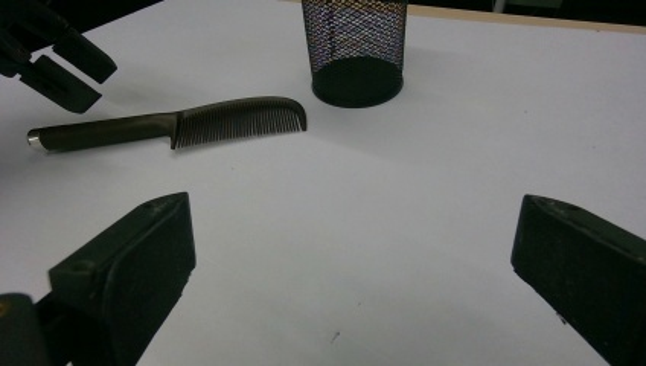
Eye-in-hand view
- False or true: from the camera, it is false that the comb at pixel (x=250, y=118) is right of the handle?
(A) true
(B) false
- B
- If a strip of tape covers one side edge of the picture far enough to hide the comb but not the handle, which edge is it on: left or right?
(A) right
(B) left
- A
